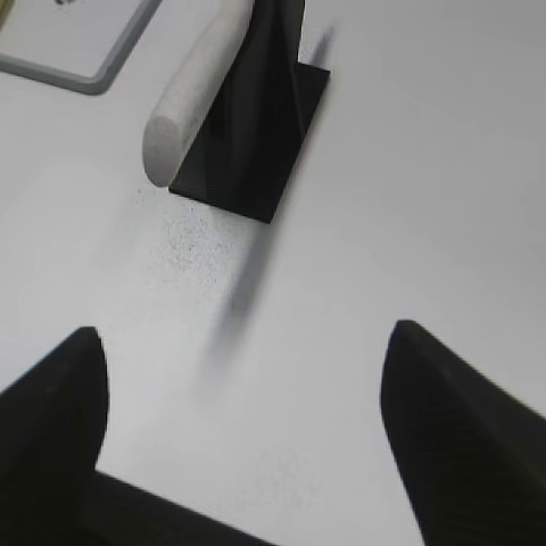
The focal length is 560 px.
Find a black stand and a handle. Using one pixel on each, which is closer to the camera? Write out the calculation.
Black stand: at (236, 170), depth ≈ 37.3 cm
Handle: at (175, 122), depth ≈ 24.1 cm
Comparison: 24.1 < 37.3
Answer: handle
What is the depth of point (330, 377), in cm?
34.3
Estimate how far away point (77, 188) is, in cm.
40.6
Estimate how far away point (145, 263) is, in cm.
37.7
